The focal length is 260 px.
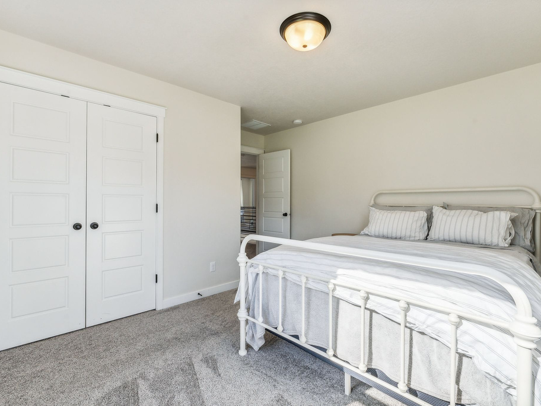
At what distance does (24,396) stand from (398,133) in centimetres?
396

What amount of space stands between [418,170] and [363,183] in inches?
26.9

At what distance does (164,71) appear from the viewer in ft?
8.50

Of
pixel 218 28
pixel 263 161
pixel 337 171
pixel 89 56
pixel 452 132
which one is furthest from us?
pixel 263 161

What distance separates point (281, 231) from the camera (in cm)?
448

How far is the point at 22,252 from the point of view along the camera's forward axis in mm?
2075

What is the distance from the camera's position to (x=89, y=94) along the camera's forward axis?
2.37 m

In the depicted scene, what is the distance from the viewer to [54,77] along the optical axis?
87.4 inches

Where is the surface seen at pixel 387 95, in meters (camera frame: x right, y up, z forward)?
(1.38, 1.26, 3.08)

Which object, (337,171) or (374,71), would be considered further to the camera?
(337,171)

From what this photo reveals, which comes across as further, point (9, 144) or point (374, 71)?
point (374, 71)

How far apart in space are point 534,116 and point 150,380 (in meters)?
3.74

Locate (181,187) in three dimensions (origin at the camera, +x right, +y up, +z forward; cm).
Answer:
(-100, 17, 298)

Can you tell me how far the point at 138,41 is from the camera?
2.11m

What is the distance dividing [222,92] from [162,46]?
96 cm

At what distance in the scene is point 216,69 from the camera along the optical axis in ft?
8.32

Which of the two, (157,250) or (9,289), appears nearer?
(9,289)

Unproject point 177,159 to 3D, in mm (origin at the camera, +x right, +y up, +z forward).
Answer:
(-1032, 485, 2938)

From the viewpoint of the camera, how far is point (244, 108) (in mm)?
3592

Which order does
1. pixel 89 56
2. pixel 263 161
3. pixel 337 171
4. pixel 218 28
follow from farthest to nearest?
1. pixel 263 161
2. pixel 337 171
3. pixel 89 56
4. pixel 218 28

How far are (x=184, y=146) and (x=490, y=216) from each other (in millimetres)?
3062

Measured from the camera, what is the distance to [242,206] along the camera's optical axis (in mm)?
10284

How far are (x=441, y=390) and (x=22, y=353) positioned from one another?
2715 millimetres
